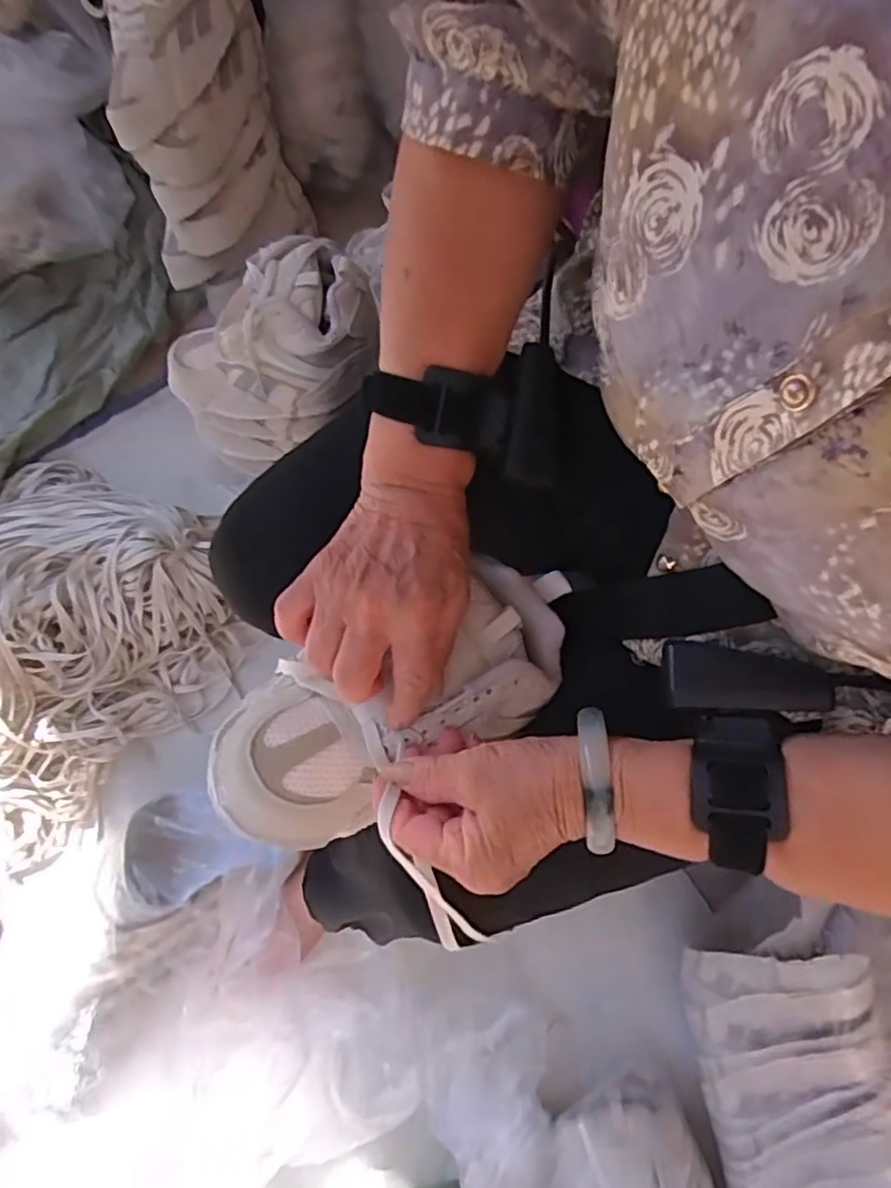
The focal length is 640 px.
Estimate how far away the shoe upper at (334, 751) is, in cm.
37.3
